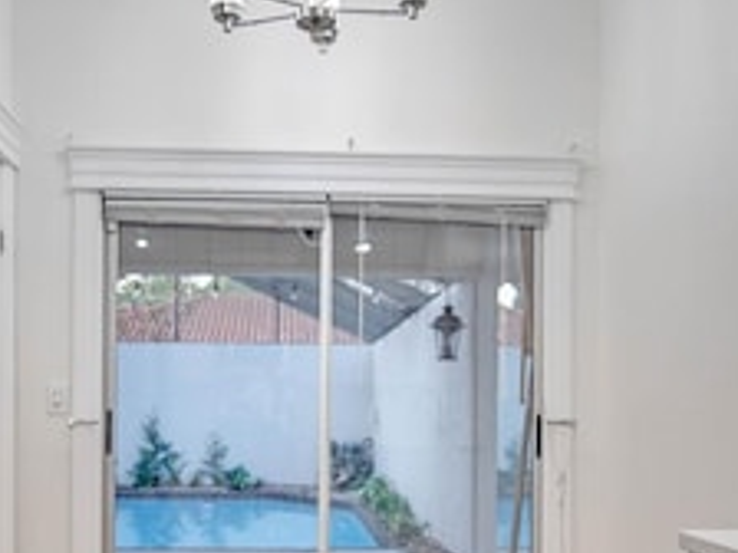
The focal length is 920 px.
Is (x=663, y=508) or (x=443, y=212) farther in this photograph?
(x=443, y=212)

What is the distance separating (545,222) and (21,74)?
230 centimetres

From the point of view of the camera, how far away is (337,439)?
3.94 meters

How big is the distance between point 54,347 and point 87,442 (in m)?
0.42

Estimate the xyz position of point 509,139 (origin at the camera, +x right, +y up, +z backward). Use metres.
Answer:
(0.59, 0.56, -4.09)

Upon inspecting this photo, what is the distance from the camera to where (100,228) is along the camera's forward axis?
388cm

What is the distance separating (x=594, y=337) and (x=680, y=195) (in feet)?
2.93

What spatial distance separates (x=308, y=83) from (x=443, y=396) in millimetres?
1453

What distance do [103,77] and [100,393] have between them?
1.33 metres

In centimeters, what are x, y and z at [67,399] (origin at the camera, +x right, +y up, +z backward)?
(-127, -53, -377)

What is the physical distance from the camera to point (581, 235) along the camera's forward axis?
4.07 m

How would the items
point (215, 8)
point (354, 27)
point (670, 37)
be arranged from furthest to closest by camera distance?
1. point (354, 27)
2. point (670, 37)
3. point (215, 8)

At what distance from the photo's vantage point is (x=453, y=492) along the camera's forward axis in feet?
13.0

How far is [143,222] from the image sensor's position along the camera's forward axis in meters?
3.95

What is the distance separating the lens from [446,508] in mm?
3950

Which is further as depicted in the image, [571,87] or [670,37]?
[571,87]

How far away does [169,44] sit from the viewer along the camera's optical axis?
4008 mm

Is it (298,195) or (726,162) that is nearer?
(726,162)

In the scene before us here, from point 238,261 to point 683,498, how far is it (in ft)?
6.68

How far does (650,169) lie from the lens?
355 centimetres

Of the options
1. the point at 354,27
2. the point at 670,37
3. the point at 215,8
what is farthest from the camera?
the point at 354,27

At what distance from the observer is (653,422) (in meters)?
3.35

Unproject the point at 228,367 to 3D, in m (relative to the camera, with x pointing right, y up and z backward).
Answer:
(-0.61, -0.40, -3.93)
